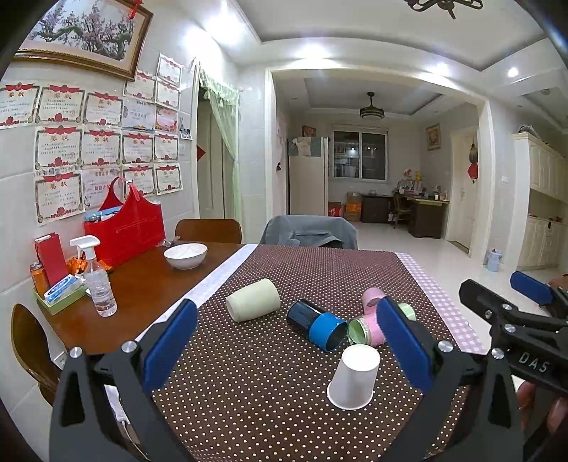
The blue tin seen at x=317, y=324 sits 361 mm from the camera.
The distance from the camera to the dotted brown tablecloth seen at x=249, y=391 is 271 mm.
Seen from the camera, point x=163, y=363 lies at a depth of 71 mm.
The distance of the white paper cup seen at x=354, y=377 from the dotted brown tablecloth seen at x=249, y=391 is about 161 mm.
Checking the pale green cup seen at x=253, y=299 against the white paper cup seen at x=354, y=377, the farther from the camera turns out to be the pale green cup.
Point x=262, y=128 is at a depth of 2329 mm.
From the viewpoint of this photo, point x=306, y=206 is 4044 mm away.
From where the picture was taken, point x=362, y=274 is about 672 mm away.
